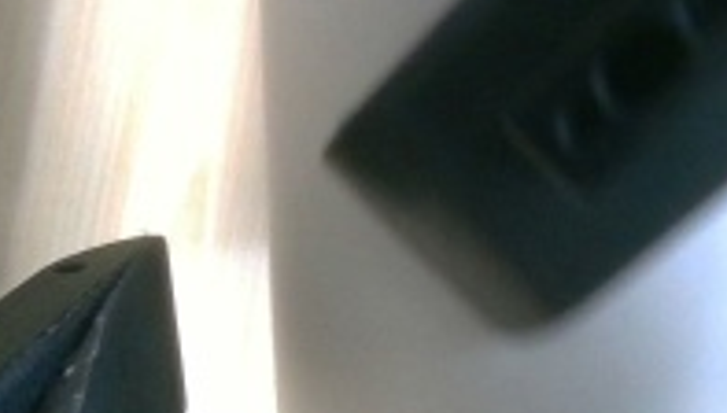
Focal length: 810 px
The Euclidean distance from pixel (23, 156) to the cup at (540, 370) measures 10.6 centimeters.
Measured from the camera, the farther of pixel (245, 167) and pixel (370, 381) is pixel (245, 167).
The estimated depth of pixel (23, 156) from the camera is 14.1 centimeters.
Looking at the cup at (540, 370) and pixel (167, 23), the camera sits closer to the cup at (540, 370).
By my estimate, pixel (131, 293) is 8.2 centimeters from the camera.
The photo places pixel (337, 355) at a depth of 7.3 centimeters.
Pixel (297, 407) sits 8.1 centimeters from the camera.
